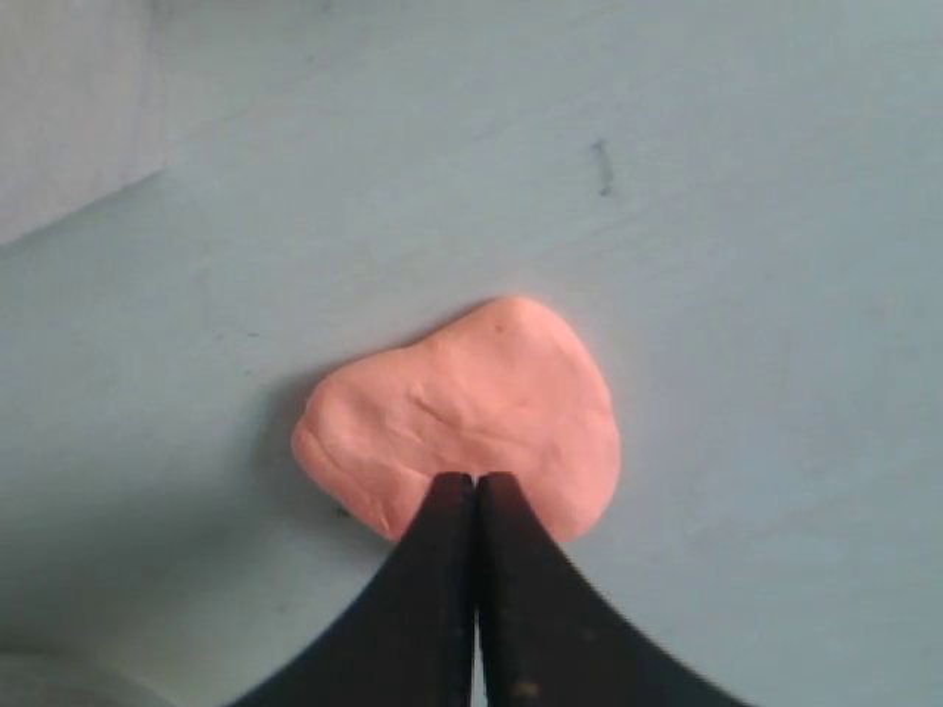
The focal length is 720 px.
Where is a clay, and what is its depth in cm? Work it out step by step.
Pixel: (503, 391)
Endpoints: (342, 503), (606, 386)
Apparent span = sqrt((606 - 342)**2 + (503 - 386)**2) = 289 px
Physical span ~ 5.9 cm
Distance = focal length * physical span / apparent span = 720 * 5.9 / 289 = 14.7 cm
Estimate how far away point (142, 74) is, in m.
0.121
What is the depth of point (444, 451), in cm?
14.4
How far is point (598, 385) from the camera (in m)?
0.144
